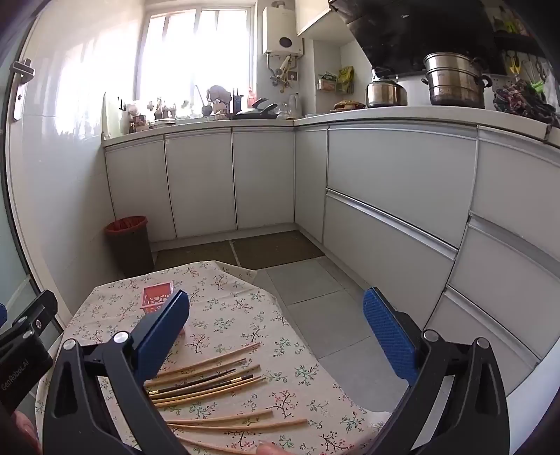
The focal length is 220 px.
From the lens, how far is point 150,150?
3.401ft

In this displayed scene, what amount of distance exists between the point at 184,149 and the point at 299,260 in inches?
36.56

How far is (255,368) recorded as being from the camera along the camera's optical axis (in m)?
0.349

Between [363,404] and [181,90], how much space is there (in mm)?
2287

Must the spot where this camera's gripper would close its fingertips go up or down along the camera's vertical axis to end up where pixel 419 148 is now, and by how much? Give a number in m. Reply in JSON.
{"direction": "up", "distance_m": 0.282}

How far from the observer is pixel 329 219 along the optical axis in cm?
109.5

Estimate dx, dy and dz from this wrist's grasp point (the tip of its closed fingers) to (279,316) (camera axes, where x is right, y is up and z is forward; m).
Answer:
(0.006, -0.164, 0.355)

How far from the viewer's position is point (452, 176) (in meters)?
0.415

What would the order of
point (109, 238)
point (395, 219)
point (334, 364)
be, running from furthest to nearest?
point (109, 238) > point (395, 219) > point (334, 364)

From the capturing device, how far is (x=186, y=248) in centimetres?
134.5

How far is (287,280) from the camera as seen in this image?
1.056m

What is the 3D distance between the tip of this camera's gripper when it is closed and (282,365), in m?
0.316

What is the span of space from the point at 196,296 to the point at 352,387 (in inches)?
21.45

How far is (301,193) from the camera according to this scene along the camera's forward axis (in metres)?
1.364

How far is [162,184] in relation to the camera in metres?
1.138

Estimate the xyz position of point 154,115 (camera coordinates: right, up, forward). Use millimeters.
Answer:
(-1022, 969, 1402)

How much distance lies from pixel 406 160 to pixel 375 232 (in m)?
0.307

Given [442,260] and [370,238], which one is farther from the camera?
[370,238]

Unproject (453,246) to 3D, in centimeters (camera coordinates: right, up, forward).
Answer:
(48.8, -4.2, 44.6)

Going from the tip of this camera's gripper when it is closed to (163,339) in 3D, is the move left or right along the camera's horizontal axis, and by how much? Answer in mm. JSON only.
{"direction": "left", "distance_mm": 52}

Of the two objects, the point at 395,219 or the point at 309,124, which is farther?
the point at 309,124

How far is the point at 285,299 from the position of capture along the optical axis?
0.921 meters

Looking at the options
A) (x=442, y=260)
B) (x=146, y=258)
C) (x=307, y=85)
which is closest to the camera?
(x=442, y=260)

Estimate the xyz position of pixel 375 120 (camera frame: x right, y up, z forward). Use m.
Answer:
(0.360, 0.404, 0.648)

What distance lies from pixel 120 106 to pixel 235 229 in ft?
4.219

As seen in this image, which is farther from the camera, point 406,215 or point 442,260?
point 406,215

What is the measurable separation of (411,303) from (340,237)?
0.489 m
